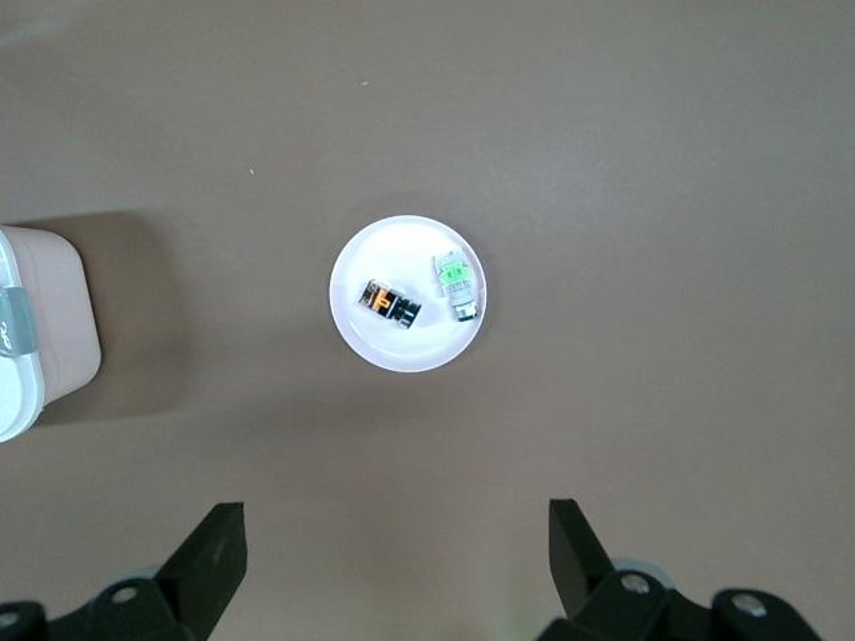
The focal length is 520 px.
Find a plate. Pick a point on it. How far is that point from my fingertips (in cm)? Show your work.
Where the fingertips would meet: pixel (396, 510), depth ≈ 16.4 cm
Plate: pixel (393, 253), depth ≈ 61.3 cm
Ahead = object depth - fingertip depth = 61.3 - 16.4 = 44.9 cm
Right of the fingertips ≈ -3.3 cm
Down from the fingertips ≈ -14.2 cm
Distance = √(ahead² + right² + down²) = √(44.9² + (-3.3)² + (-14.2)²) = 47.2 cm
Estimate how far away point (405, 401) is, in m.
0.644
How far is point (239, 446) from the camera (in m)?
0.662
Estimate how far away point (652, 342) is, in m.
0.620
